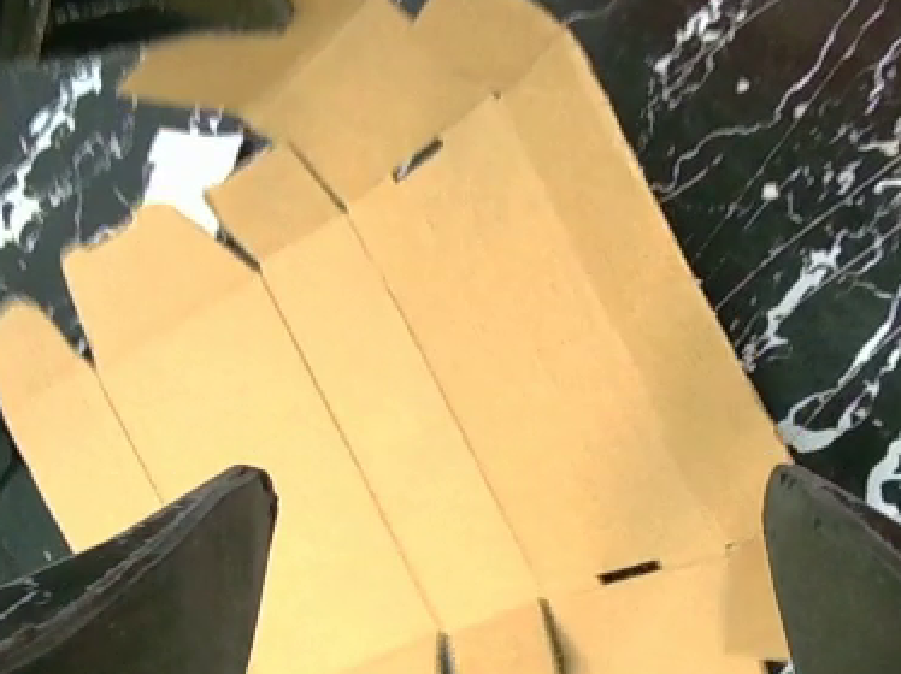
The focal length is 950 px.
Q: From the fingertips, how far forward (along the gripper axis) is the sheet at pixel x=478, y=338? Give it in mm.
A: Estimated 163 mm.
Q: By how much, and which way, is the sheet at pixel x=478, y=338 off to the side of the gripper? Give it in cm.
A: Probably 1.8 cm left.
